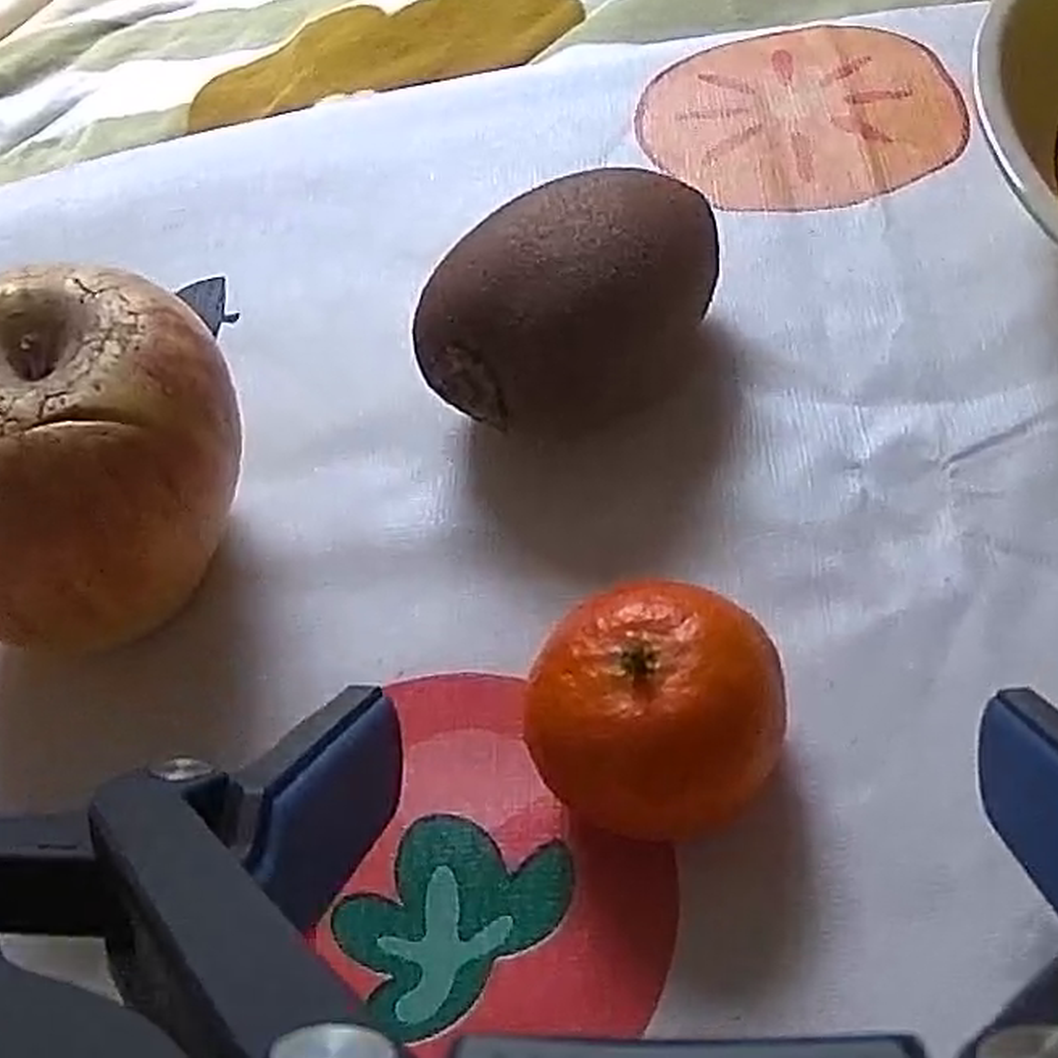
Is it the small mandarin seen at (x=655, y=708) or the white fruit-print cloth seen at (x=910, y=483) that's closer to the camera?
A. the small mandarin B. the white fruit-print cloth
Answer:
A
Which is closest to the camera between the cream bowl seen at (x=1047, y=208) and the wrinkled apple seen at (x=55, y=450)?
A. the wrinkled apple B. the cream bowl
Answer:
A
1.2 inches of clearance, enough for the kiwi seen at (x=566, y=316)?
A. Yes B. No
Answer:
B
